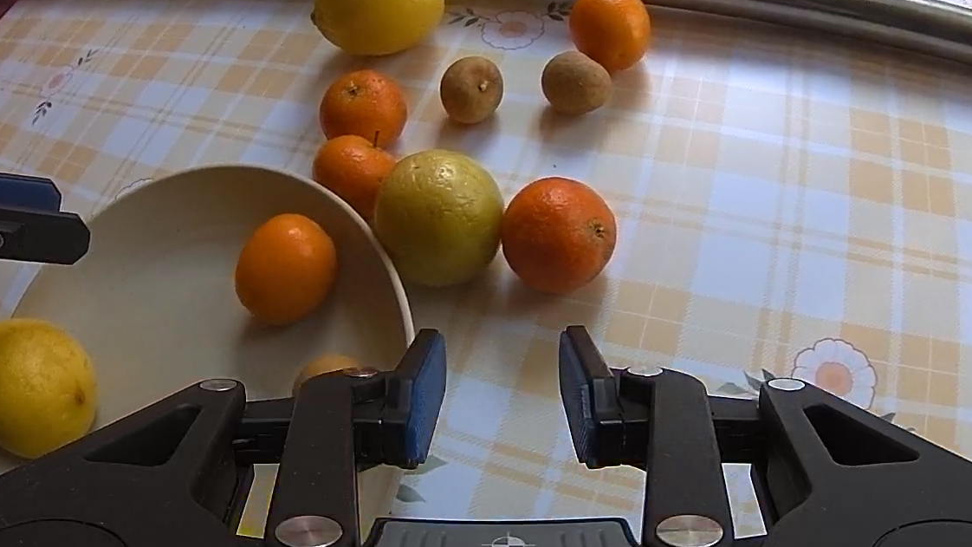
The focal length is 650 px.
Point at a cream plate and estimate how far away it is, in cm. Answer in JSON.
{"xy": [167, 210], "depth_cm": 25.6}
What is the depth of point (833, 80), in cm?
26.5
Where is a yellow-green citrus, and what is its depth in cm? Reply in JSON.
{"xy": [440, 218], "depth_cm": 21.1}
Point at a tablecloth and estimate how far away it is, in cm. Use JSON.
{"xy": [834, 192], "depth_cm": 23.3}
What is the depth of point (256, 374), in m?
0.223
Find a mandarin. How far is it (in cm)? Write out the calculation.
Pixel: (286, 268)
Endpoints: (254, 231), (317, 308)
Apparent size = √((317 − 254)² + (308 − 231)²) = 99 px
True size ≈ 3.6 cm
Distance = focal length × true size ÷ apparent size = 650 × 3.6 ÷ 99 = 23.6 cm
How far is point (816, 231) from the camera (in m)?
0.225
